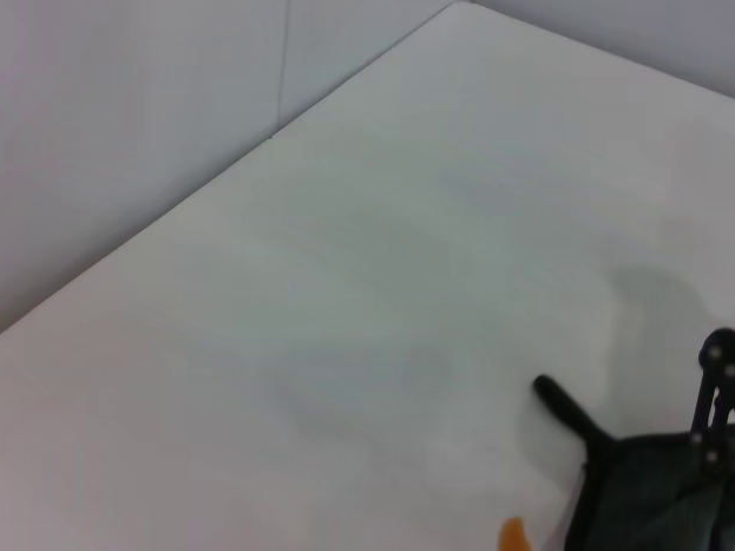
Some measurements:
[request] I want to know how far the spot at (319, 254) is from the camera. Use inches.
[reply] 19.0
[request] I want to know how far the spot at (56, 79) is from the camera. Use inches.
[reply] 14.0
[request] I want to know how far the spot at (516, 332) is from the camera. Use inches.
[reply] 18.2
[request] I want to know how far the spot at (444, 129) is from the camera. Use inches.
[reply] 24.5
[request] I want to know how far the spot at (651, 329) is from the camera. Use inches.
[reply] 19.0
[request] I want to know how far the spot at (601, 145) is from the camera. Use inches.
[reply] 25.3
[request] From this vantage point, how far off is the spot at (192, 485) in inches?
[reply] 13.8
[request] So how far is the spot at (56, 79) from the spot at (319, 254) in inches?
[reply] 7.7
